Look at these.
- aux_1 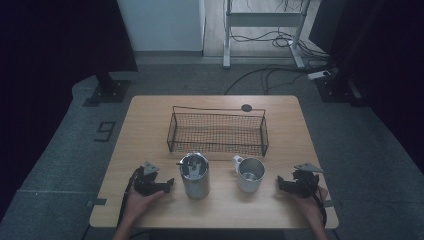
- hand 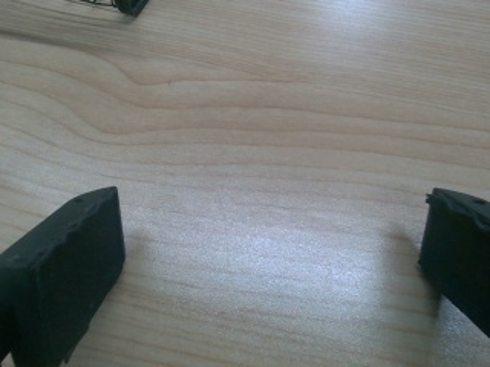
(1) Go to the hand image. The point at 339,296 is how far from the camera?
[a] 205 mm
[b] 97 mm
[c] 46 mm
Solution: b
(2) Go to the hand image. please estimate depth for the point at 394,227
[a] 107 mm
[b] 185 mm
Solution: a
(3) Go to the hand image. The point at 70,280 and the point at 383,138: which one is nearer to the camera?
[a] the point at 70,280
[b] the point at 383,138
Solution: a
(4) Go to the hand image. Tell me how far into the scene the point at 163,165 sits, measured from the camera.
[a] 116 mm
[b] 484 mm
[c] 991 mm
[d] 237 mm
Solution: a
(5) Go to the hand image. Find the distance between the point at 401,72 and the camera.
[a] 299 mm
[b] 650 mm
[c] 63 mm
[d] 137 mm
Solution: d
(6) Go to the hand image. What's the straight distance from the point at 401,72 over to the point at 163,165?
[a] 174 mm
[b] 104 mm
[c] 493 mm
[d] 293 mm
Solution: b
